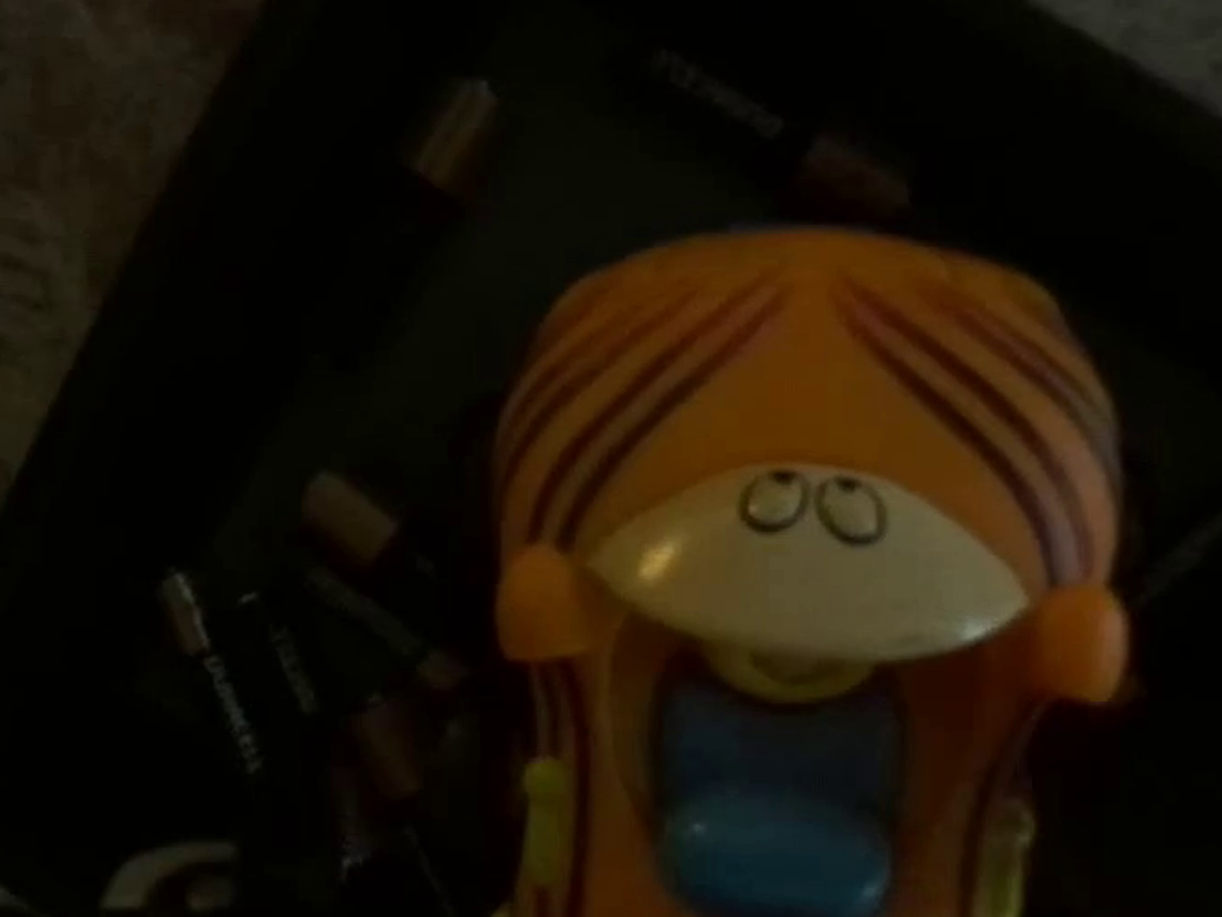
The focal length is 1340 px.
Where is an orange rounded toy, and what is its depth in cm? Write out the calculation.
Pixel: (808, 472)
Edge pixels: (502, 644), (1123, 652)
Size in the image = √((1123 − 502)² + (652 − 644)²) = 621 px
True size ≈ 7.2 cm
Distance from the camera = focal length × true size / size in the image = 1340 × 7.2 / 621 = 15.5 cm
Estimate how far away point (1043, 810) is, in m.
0.164
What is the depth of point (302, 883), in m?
0.127
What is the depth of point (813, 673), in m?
0.168
